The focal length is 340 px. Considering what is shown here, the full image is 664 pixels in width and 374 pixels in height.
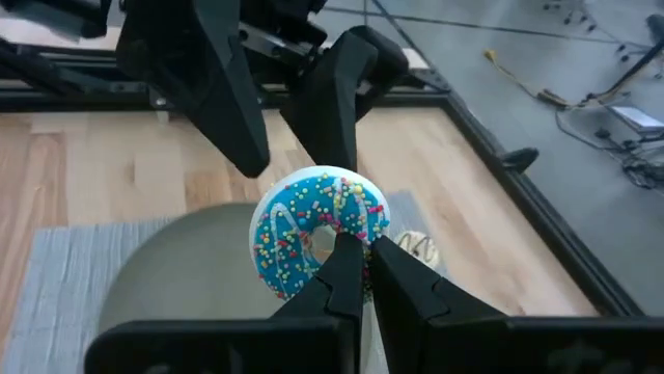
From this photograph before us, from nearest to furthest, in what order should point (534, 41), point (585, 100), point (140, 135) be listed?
1. point (140, 135)
2. point (585, 100)
3. point (534, 41)

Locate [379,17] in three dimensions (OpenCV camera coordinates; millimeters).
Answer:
(420, -1573, 3073)

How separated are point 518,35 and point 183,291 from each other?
439.1cm

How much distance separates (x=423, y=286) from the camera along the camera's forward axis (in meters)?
0.070

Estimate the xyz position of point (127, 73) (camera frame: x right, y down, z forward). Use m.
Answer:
(-0.086, -0.048, 0.139)

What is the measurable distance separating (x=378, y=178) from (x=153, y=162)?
249 mm

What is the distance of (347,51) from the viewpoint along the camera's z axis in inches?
6.50

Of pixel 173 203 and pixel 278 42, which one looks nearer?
pixel 278 42

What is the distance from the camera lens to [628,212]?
2.120m

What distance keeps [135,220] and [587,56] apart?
15.879 feet

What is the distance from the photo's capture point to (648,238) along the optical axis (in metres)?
1.998

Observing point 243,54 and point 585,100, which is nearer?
point 243,54

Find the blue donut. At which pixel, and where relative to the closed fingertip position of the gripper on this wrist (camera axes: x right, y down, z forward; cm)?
(319, 242), offset (-1.5, -0.2, -0.4)

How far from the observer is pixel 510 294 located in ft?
1.157

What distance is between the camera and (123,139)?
34.8 cm

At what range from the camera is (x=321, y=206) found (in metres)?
0.100

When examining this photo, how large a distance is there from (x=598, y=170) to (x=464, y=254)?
2.627 meters

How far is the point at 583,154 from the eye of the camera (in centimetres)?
244.0
